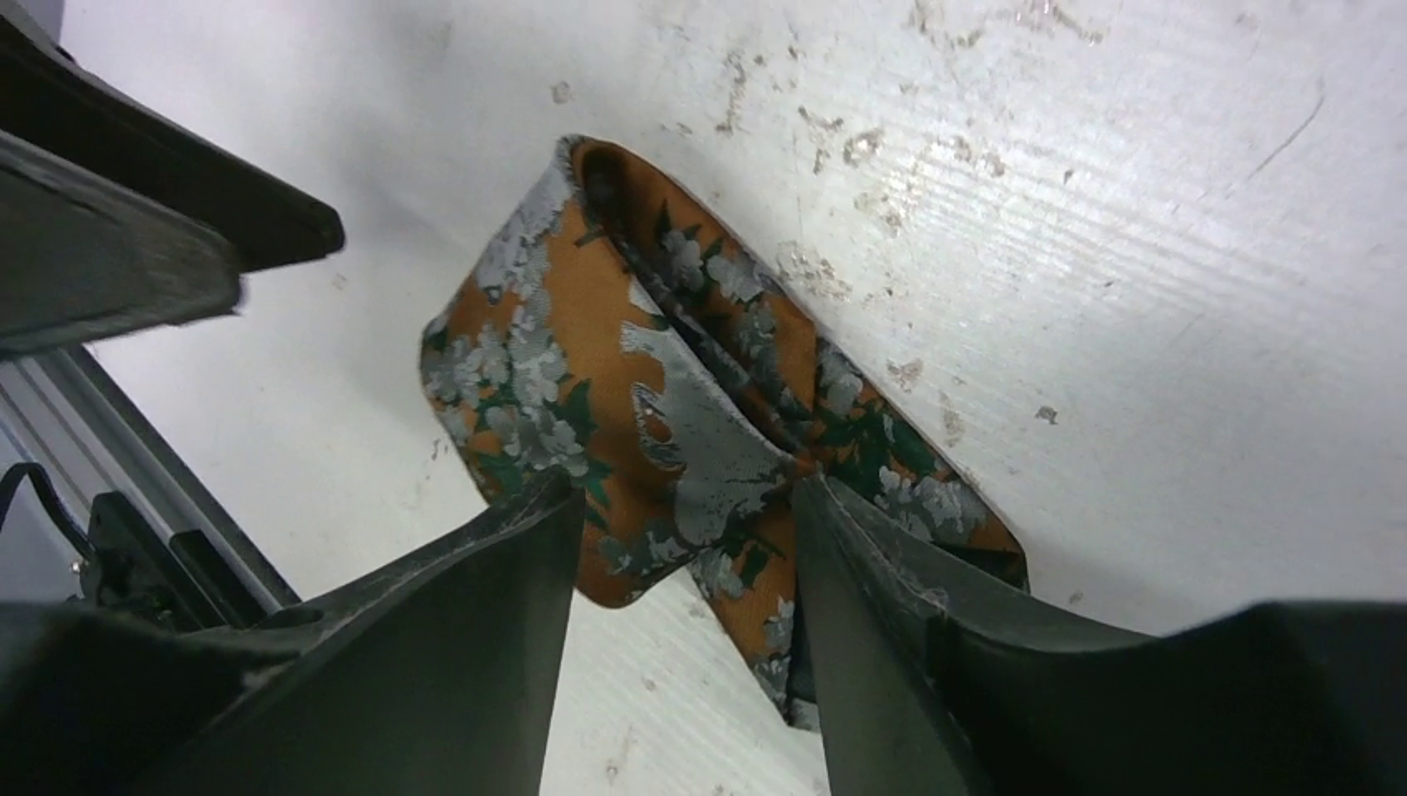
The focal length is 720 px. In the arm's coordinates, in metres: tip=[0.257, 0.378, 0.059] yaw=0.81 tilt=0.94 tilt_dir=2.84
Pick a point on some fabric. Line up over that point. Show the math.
Fabric: at (628, 364)
Where the gripper would land: (705, 478)
Gap right in the picture ~ -0.013 m
Gap up in the picture ~ 0.025 m
Picture right, in the arm's axes = (cos(yaw), sin(yaw)) = (cos(0.81), sin(0.81)) = (0.689, 0.724)
Picture up, in the arm's axes = (-sin(yaw), cos(yaw)) = (-0.724, 0.689)
Move = gap right * picture right + gap up * picture up = -0.013 * (0.689, 0.724) + 0.025 * (-0.724, 0.689) = (-0.027, 0.008) m
Goal = tip + move = (0.257, 0.378) + (-0.027, 0.008) = (0.230, 0.386) m
Distance to move = sqrt((-0.027)**2 + 0.008**2) = 0.028 m
Lined up to begin with (within 0.02 m)? 0.028 >= 0.02, so no
